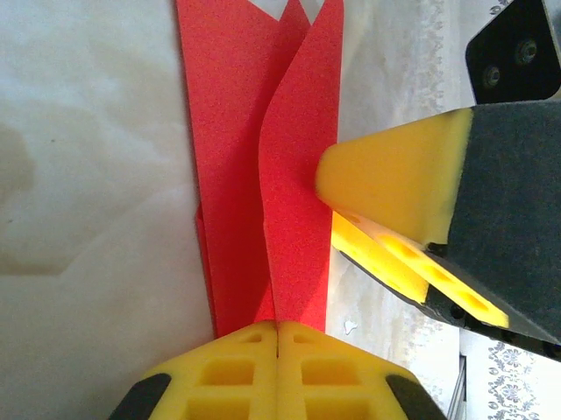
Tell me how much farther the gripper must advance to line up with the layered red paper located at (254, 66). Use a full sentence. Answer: The forward distance from the fingertips along the tool axis to the layered red paper located at (254, 66) is 3.8cm.
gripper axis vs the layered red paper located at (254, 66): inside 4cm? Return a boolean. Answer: false
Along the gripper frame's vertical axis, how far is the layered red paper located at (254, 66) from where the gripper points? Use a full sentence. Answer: The gripper's vertical error to the layered red paper located at (254, 66), expressed in its own frame, is 6.7cm up.
